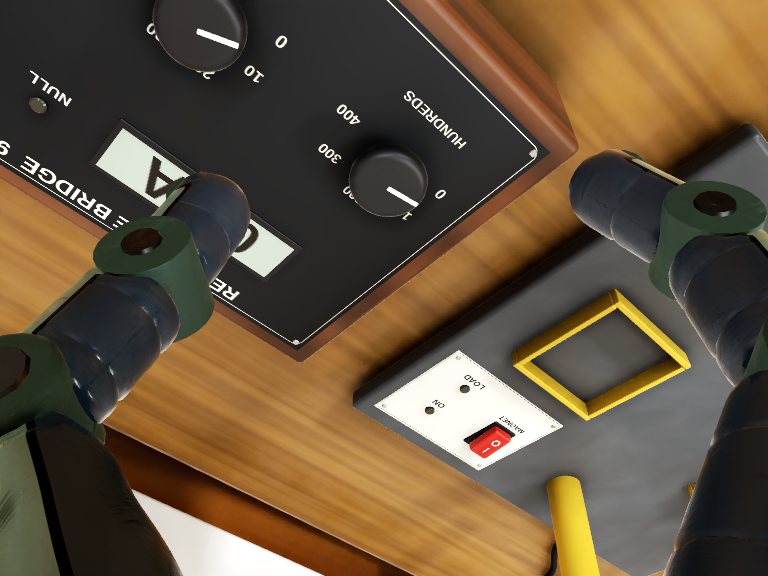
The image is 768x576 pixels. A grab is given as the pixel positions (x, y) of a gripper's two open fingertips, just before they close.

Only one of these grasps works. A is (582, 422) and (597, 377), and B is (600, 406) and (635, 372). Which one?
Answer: A

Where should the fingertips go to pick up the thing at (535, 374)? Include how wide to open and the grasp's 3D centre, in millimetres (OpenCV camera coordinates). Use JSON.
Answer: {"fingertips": [[548, 314], [584, 330]], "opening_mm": 27, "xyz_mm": [111, 21, 402]}

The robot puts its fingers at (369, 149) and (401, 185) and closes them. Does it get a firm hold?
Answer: No

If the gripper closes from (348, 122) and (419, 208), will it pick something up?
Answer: Yes

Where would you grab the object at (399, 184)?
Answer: [[323, 161], [454, 168]]

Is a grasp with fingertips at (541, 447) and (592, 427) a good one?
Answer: No

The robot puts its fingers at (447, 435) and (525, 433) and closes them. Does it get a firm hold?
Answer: No

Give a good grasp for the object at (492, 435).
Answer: [[472, 426], [506, 449]]

